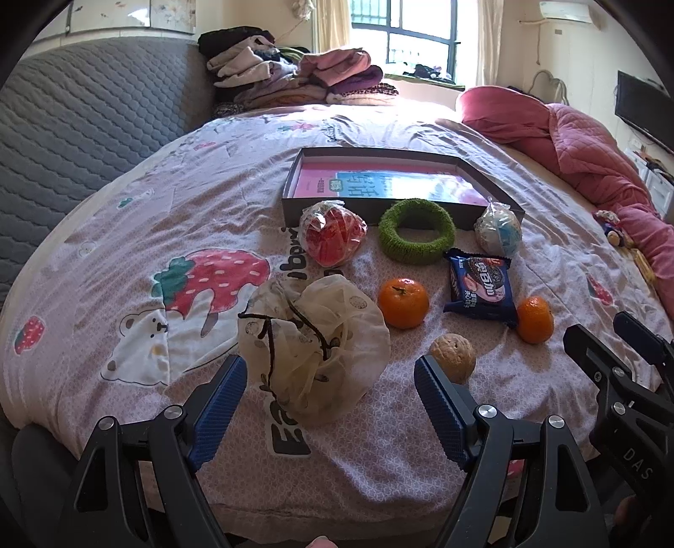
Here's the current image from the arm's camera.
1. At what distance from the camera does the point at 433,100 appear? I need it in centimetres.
222.4 centimetres.
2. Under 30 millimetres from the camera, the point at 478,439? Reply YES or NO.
NO.
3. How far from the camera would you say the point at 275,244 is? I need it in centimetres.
25.5 centimetres.
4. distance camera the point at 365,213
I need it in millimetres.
262 millimetres.
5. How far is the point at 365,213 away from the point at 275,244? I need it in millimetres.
98 millimetres.
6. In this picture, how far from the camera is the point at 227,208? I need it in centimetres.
31.5 centimetres.
